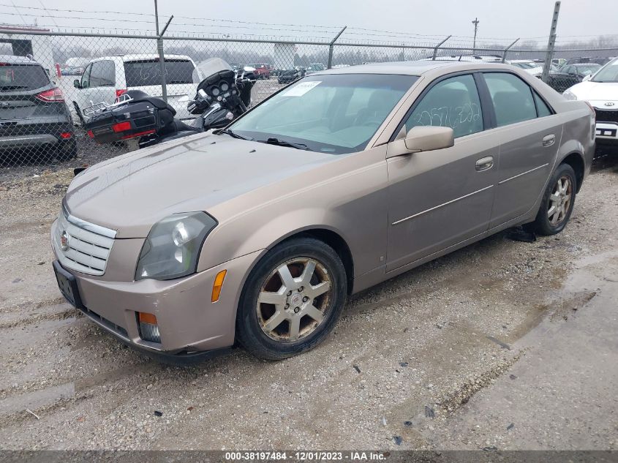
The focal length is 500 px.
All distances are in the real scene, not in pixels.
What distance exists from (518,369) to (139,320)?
2.06 meters

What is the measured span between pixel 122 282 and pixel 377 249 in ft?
4.94

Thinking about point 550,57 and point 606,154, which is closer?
point 606,154

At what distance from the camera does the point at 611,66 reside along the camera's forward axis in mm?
8352

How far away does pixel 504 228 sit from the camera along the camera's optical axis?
4.14 m

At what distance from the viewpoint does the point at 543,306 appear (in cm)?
349

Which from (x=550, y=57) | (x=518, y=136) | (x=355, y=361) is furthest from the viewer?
(x=550, y=57)

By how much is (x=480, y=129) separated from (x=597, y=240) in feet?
6.44

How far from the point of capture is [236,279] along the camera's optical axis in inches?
97.0

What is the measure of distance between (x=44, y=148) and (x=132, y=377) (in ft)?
19.7

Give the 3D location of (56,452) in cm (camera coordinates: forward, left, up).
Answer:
(222, 113, -99)

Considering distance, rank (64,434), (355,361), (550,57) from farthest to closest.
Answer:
(550,57), (355,361), (64,434)

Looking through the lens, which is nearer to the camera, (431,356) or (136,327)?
(136,327)

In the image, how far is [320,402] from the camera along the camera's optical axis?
254 cm

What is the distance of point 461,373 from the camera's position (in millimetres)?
2744

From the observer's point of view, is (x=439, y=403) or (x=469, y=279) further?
(x=469, y=279)

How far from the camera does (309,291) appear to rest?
111 inches

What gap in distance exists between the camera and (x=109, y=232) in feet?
8.27

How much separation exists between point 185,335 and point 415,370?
1285 millimetres

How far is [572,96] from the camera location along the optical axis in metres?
7.64

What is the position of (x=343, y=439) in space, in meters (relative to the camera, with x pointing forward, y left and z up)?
(2.28, -0.16, -0.96)

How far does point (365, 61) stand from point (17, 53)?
6255 mm

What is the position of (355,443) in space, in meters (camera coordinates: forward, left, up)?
(2.25, -0.21, -0.96)
